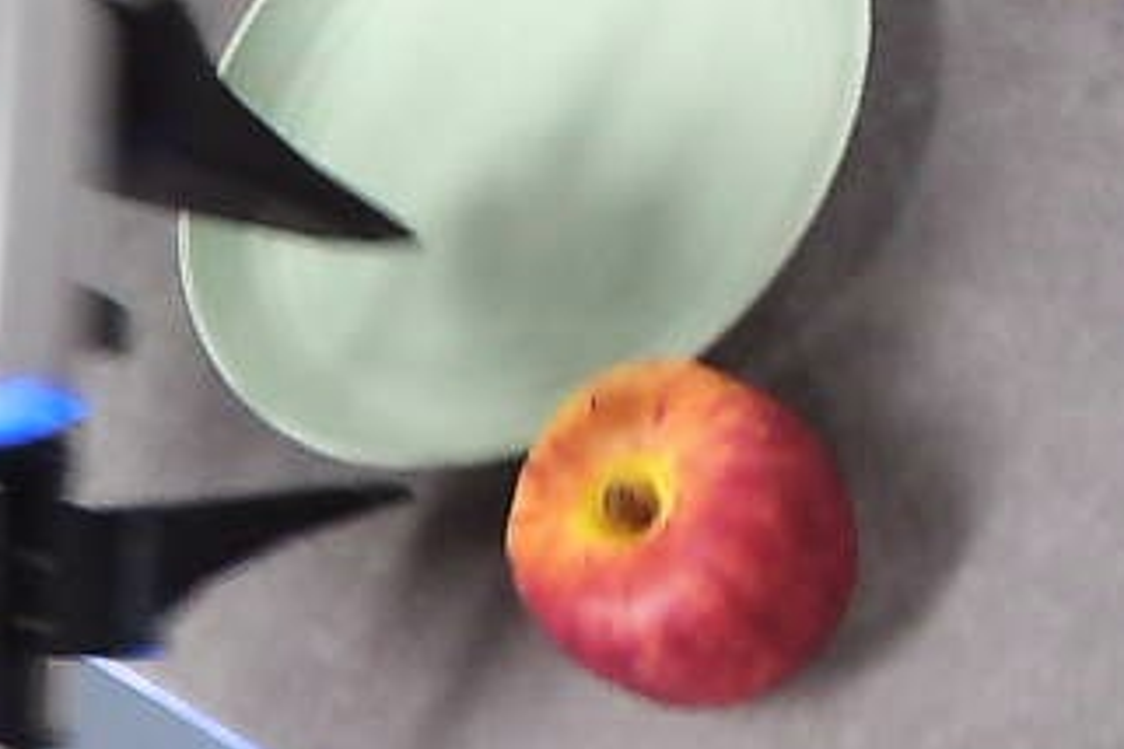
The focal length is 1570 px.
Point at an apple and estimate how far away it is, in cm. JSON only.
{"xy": [688, 526], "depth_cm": 31.0}
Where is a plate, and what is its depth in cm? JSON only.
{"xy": [533, 106], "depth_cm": 44.2}
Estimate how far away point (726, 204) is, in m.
0.402
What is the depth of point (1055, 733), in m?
0.327
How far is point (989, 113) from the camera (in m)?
0.378
